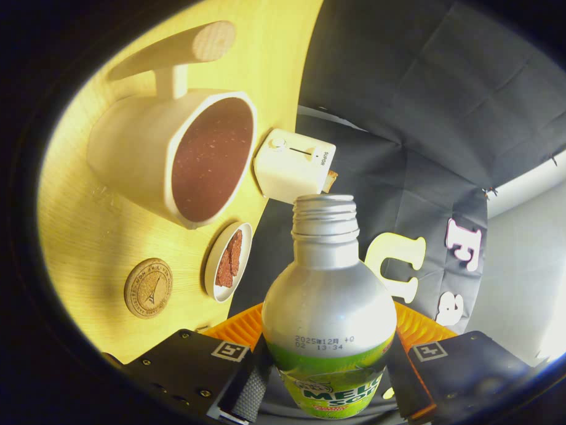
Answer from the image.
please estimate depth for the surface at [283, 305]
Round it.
0.08 m
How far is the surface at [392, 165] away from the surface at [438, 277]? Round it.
0.65 m
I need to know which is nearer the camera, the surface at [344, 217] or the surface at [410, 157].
the surface at [344, 217]
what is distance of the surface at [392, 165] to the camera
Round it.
0.82 m
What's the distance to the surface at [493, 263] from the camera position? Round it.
1.14 m
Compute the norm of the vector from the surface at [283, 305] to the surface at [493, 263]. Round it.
2.42 m
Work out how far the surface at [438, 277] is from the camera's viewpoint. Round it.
0.67 m
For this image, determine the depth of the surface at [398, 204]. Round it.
0.76 m
